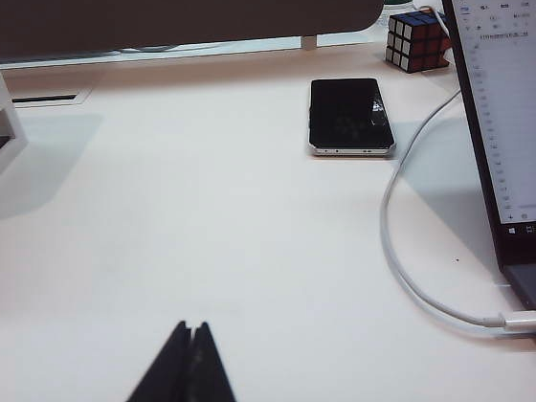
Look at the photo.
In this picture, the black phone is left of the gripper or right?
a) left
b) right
b
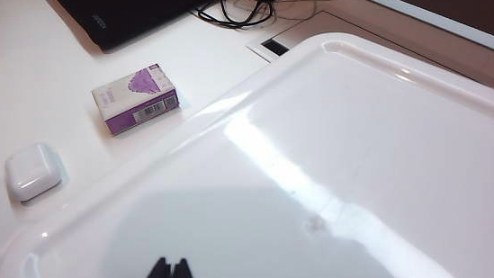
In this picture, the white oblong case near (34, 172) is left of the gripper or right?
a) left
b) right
a
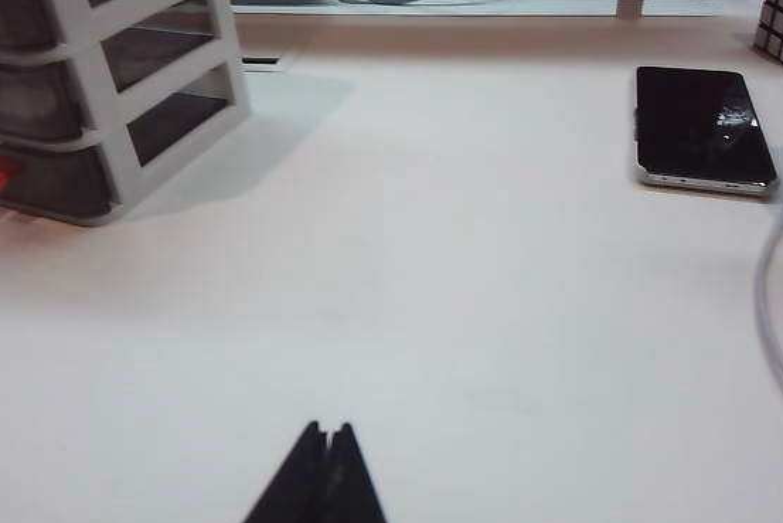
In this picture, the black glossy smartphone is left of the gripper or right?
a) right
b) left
a
